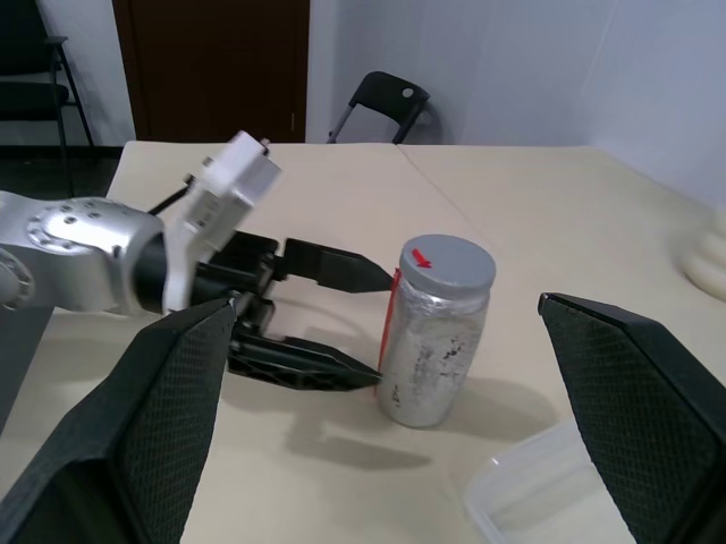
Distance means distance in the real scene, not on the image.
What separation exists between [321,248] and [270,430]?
0.112 m

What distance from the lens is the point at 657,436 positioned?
0.215 feet

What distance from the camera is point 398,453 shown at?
253 millimetres

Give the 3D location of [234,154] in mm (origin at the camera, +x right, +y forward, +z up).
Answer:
(-56, 208, 55)

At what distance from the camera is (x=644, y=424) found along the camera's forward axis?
68 millimetres

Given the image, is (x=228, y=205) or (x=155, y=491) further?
(x=228, y=205)

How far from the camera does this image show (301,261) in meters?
0.288

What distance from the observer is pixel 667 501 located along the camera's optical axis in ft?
0.210

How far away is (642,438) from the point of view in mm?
68

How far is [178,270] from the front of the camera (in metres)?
0.231

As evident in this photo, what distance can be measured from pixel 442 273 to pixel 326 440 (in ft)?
0.394

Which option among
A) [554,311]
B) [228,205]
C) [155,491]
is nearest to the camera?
[155,491]

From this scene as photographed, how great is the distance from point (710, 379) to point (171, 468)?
8.2 centimetres

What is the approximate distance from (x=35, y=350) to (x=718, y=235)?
0.585m

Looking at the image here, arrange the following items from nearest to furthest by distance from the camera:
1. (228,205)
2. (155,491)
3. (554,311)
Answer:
(155,491) → (554,311) → (228,205)

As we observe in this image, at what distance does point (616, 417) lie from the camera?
0.075m

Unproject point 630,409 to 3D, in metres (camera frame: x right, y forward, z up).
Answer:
(0.044, 0.071, -0.022)

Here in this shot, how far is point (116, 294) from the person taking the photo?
0.244 meters

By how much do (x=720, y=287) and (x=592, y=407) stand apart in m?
0.460

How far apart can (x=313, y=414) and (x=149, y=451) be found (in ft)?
0.699

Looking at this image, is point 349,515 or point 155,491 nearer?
point 155,491

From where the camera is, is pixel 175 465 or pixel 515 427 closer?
pixel 175 465

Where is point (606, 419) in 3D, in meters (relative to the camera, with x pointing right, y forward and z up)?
(0.044, 0.078, -0.026)
